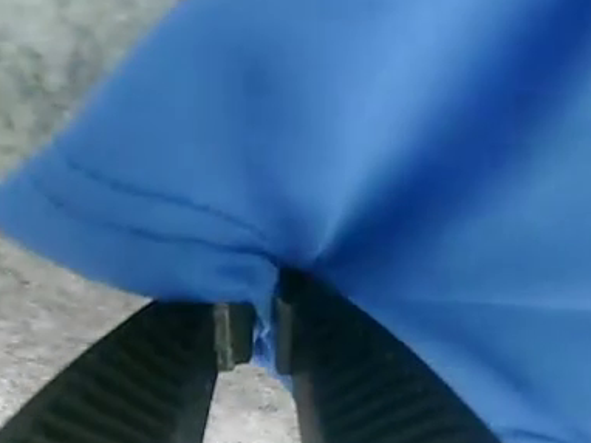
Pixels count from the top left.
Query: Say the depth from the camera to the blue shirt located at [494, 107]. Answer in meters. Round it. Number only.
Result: 0.09
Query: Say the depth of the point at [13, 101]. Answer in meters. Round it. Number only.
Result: 0.10
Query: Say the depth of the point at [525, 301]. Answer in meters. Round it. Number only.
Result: 0.11
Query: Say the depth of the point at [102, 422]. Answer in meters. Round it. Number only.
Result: 0.09
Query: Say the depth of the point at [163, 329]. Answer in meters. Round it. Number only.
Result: 0.11
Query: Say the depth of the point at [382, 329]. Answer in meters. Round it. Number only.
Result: 0.11
